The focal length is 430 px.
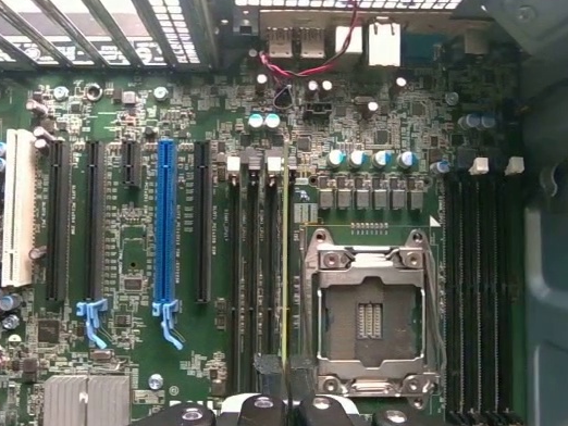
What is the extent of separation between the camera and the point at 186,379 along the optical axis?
242 millimetres

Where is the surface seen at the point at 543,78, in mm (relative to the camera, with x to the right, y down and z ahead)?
(142, -74, 239)

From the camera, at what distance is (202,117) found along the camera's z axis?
24.8 centimetres

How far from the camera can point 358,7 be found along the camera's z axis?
0.22m

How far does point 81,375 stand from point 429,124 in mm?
248

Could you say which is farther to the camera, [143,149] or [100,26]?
[143,149]

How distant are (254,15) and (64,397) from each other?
229mm

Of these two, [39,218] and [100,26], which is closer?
[100,26]

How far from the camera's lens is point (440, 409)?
250 millimetres

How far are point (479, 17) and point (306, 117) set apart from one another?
10.4cm

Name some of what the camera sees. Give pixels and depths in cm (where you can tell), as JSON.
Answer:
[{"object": "ram", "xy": [286, 255]}, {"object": "CPU socket", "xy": [370, 315], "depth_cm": 24.8}]

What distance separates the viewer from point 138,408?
239mm

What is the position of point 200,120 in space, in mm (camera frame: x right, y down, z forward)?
(-49, -55, 248)

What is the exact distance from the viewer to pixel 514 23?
0.20 m

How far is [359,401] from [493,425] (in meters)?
0.07

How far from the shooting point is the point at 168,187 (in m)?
0.24

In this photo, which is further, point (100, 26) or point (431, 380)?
point (431, 380)

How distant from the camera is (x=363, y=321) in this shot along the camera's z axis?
247mm
